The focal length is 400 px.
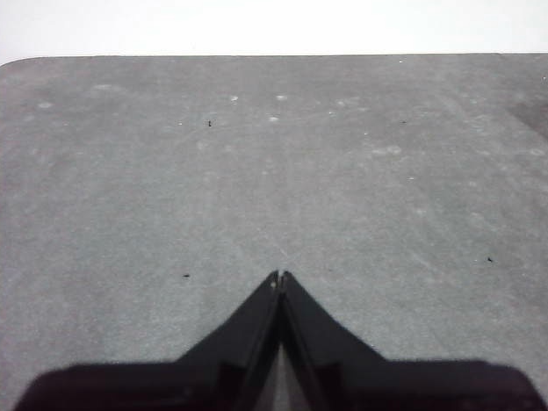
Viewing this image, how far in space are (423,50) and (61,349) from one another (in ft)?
2.29

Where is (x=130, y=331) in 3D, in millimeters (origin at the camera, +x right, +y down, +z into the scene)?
(-84, 74, 237)

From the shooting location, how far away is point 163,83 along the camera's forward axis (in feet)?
1.87

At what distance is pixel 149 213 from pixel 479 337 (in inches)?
9.90

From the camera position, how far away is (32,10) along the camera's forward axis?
0.62 meters

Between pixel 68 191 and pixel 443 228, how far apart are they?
0.32 meters

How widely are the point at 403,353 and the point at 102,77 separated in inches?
21.78

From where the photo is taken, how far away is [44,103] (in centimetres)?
50.6

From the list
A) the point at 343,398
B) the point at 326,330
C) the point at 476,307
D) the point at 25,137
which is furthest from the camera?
the point at 25,137

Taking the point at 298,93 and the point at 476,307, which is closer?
the point at 476,307

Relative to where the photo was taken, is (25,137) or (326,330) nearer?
(326,330)

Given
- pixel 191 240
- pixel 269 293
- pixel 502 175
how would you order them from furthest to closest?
1. pixel 502 175
2. pixel 191 240
3. pixel 269 293

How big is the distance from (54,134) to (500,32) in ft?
2.33

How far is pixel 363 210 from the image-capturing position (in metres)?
0.34

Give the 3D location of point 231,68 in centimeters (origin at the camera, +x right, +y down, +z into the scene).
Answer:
(-6.7, -21.7, 63.1)

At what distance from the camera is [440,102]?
1.732ft

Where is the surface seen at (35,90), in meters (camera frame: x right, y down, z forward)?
(-0.319, -0.153, 0.540)

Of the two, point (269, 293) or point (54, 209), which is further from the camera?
point (54, 209)

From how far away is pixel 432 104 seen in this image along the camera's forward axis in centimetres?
52.2

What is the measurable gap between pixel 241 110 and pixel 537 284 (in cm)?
36.2

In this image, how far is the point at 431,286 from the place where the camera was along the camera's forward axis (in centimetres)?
26.8

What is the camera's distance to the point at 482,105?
51.9 cm

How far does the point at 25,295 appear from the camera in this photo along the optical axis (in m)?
0.26
